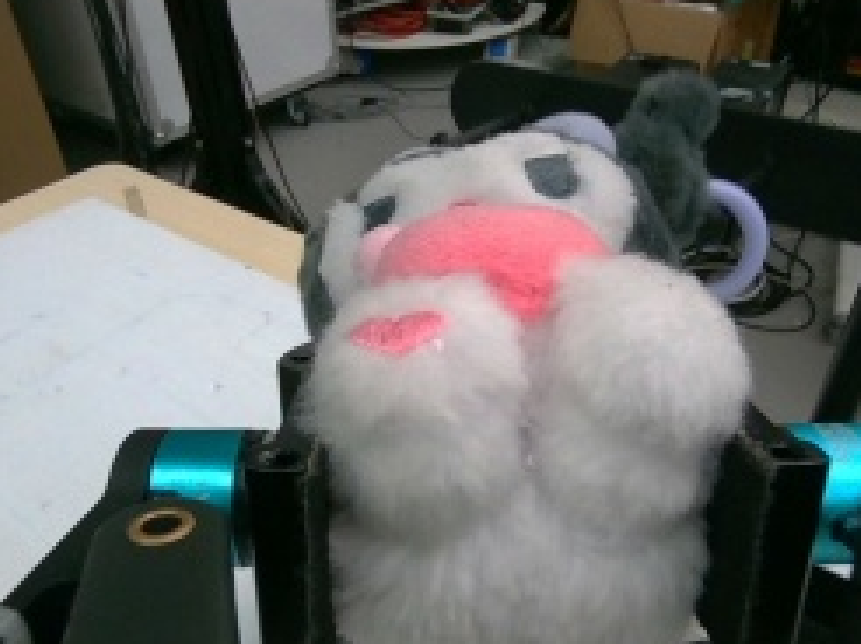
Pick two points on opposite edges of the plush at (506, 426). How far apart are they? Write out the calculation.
Actual span ≈ 4.7 cm
Edges: (331, 458), (752, 382)
Span in pixels = √((752 − 331)² + (458 − 382)²) = 428 px
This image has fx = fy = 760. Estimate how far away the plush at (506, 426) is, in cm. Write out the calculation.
Distance = focal length × actual span ÷ span in pixels = 760 × 4.7 ÷ 428 = 8.3 cm
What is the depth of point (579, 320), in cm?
8.3
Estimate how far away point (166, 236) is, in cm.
54.4
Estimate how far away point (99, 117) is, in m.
2.19
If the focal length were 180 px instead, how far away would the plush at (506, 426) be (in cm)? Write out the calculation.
Distance = focal length × actual span ÷ span in pixels = 180 × 4.7 ÷ 428 = 2.0 cm
